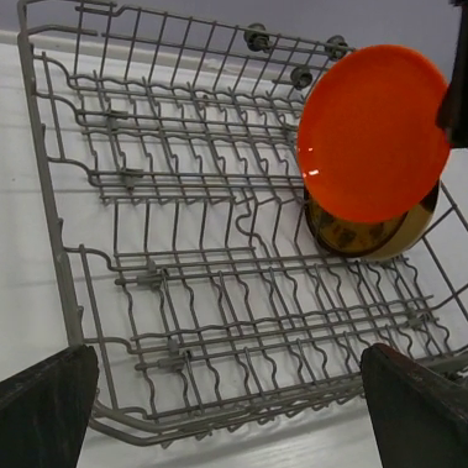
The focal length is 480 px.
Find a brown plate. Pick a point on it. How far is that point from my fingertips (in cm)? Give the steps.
Where the fingertips would meet: at (229, 350), depth ≈ 14.9 cm
Brown plate: at (374, 237), depth ≈ 50.2 cm
Ahead = object depth - fingertip depth = 50.2 - 14.9 = 35.3 cm
Right of the fingertips ≈ 13.7 cm
Down from the fingertips ≈ -7.9 cm
Total distance = sqrt(ahead^2 + right^2 + down^2) = sqrt(35.3^2 + 13.7^2 + (-7.9)^2) = 38.7 cm
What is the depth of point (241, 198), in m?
0.547
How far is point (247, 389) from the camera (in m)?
0.424
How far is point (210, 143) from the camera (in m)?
0.569
